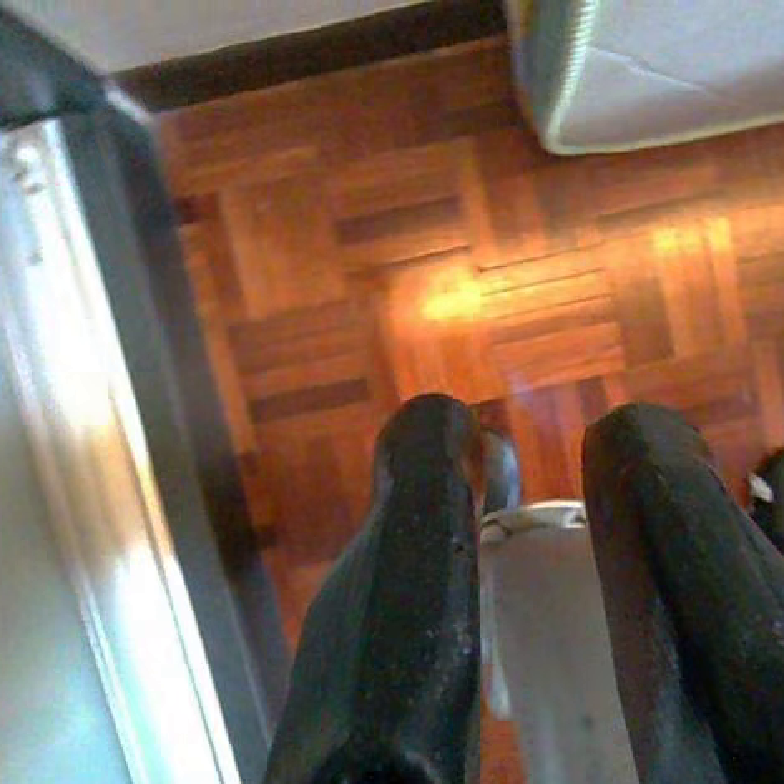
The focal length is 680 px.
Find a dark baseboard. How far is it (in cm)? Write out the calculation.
Location: (298, 50)
Endpoints: (307, 32), (317, 76)
Span in pixels = √((317 - 307)² + (76 - 32)²) = 45 px
Physical span ≈ 4.2 cm
Depth = focal length · physical span / span in pixels = 680 · 4.2 / 45 = 63.5 cm
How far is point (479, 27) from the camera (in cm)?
62.6
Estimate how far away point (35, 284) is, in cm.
55.8
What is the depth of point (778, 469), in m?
0.666
